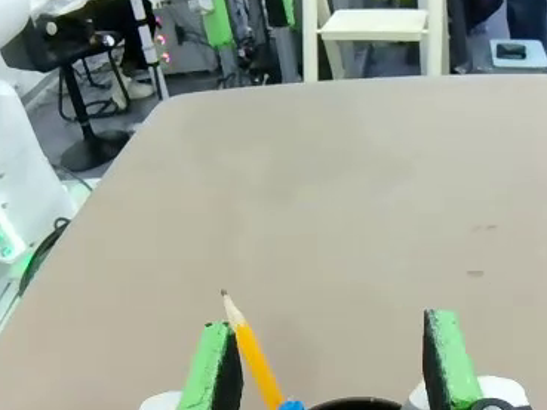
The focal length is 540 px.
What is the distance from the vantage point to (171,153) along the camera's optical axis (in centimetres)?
63.7

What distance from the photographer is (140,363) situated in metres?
0.385

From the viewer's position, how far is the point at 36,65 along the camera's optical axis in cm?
211.6

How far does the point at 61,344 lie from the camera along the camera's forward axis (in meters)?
0.414

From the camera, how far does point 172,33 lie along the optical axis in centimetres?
295.5

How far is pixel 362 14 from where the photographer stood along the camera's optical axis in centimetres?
160.7

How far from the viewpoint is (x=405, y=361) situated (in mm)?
340

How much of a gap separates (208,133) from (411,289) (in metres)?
0.360

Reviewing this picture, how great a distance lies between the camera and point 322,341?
369 millimetres

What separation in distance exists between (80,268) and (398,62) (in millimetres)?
2446

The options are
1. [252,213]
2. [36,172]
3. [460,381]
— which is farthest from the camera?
[36,172]

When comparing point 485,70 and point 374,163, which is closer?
point 374,163

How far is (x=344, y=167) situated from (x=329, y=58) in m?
1.312

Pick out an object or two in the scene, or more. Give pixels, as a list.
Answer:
- orange pencil (269,391)

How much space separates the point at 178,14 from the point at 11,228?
7.982 feet

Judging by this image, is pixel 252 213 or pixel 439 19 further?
pixel 439 19

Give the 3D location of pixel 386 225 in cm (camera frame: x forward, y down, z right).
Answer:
(45.8, 1.8, 9.7)

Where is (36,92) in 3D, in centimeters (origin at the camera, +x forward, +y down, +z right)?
(314.4, -71.3, -150.8)
